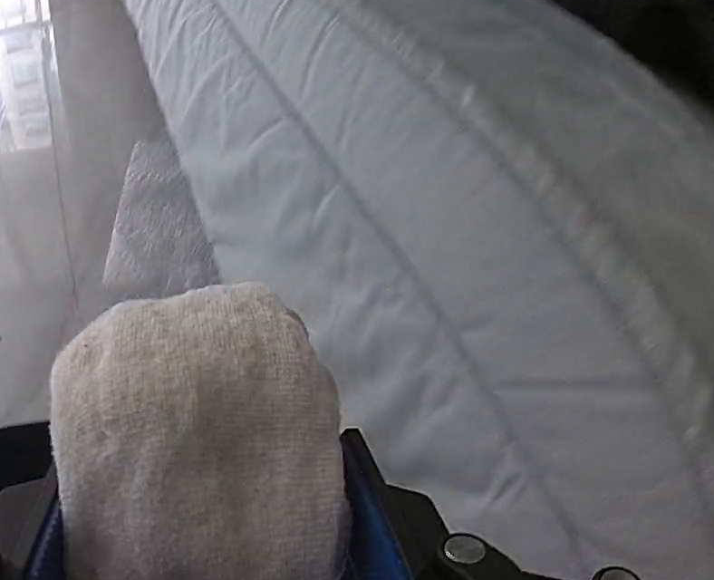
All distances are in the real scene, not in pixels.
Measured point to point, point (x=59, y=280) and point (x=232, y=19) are 413 mm apart.
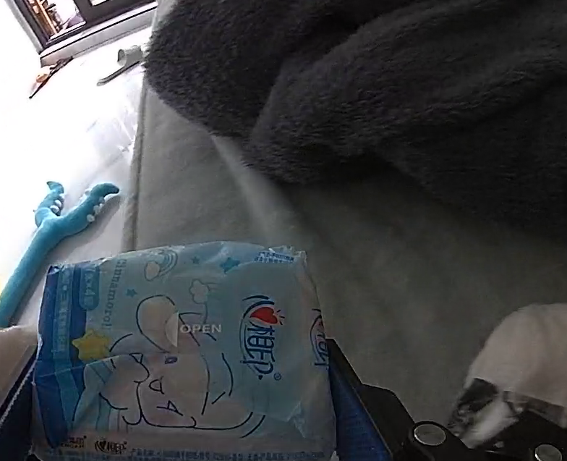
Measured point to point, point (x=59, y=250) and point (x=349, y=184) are 911 mm apart.
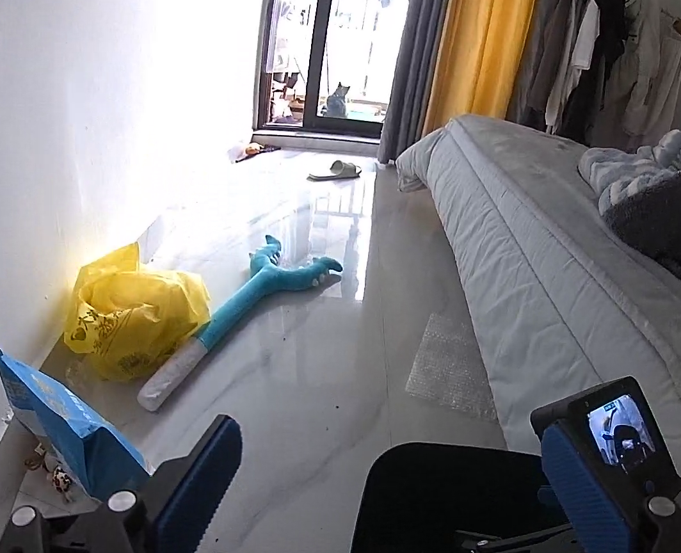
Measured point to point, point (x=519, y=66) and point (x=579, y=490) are 2140 mm apart.
